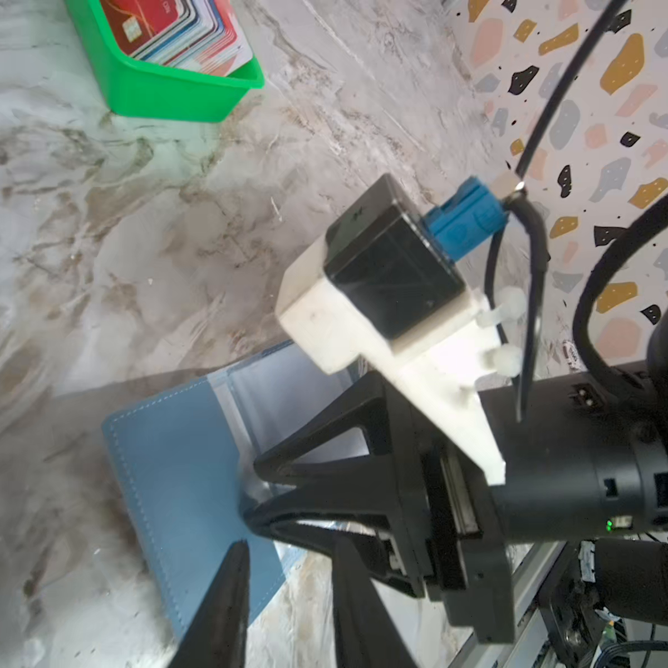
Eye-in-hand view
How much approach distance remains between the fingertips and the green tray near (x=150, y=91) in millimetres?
Along the tool axis, the green tray near (x=150, y=91) sits beyond the tool tip by 179 millimeters.
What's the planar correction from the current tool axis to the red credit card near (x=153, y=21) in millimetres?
Along its own axes, the gripper should go toward the red credit card near (x=153, y=21) by 74 millimeters left and 144 millimeters up.
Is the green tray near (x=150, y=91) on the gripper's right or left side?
In the photo, the green tray near (x=150, y=91) is found to the left of the gripper.
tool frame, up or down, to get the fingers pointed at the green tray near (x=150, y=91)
To aim directly at the green tray near (x=150, y=91), the end effector must shift, in its own frame, up.
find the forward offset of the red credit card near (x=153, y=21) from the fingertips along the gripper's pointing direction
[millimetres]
Projected onto the approach axis, the distance from the fingertips to the red credit card near (x=153, y=21) comes to 194 millimeters.
